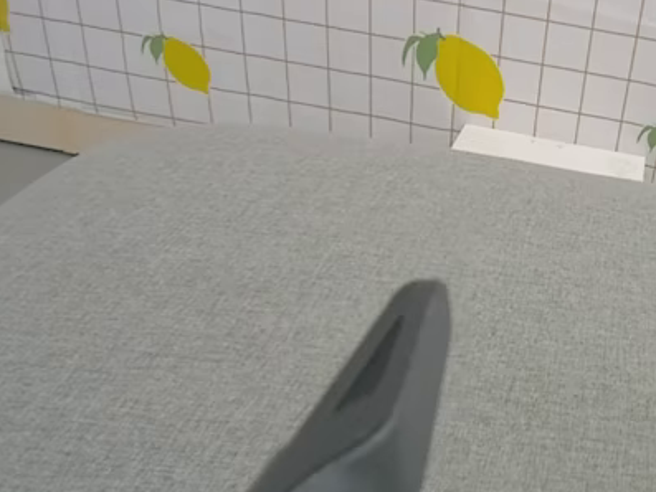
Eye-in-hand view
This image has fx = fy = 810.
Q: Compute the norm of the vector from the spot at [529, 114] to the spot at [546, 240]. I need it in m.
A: ~0.586 meters
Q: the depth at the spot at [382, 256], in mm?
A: Roughly 335 millimeters.
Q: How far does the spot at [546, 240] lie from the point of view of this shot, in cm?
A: About 34.3 centimeters.
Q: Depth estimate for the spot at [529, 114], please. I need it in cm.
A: Its depth is about 89.6 centimeters.
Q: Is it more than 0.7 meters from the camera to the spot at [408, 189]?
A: no
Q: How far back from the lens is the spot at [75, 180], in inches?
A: Roughly 17.0 inches.
